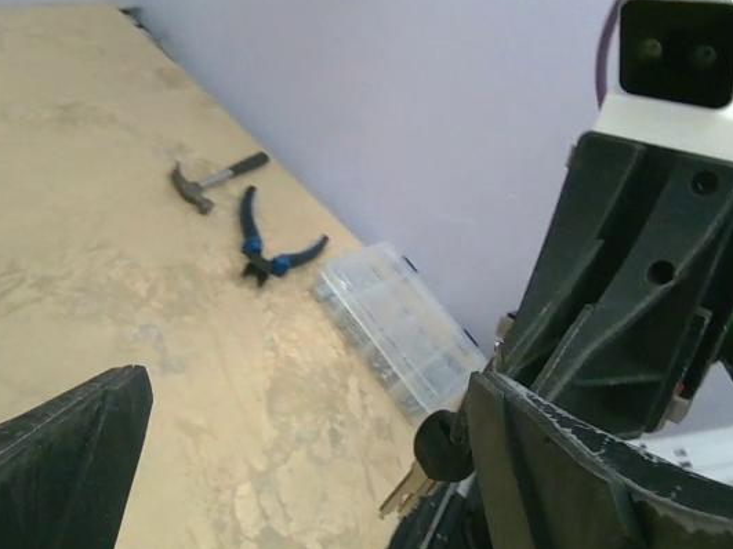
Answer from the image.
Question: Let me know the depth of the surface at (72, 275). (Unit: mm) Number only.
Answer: 501

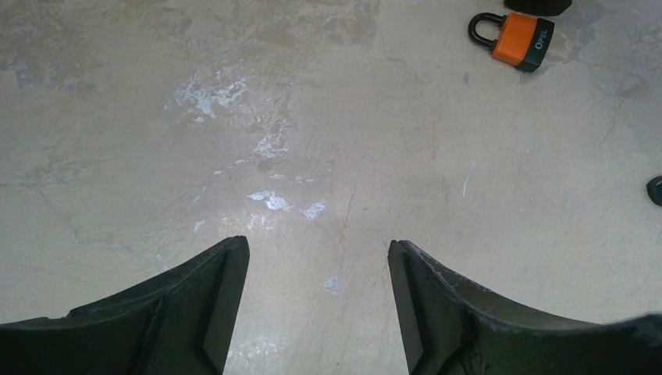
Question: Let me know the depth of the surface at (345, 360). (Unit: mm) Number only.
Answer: 302

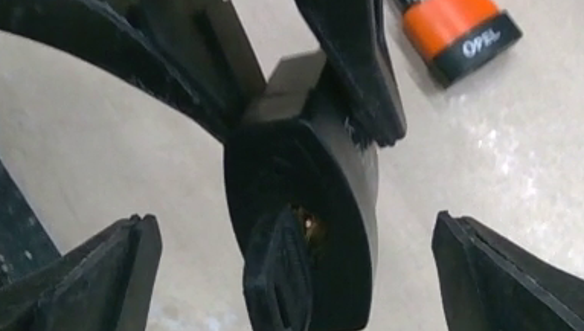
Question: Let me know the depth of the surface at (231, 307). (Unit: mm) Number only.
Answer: 316

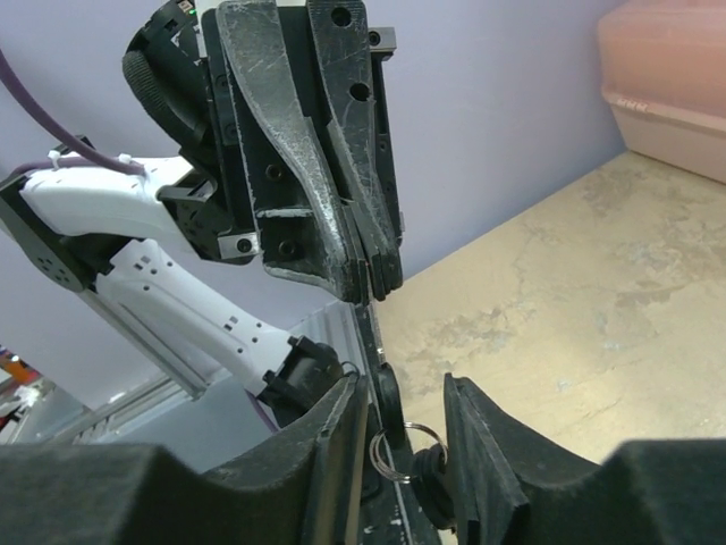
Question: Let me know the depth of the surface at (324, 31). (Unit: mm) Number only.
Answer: 184

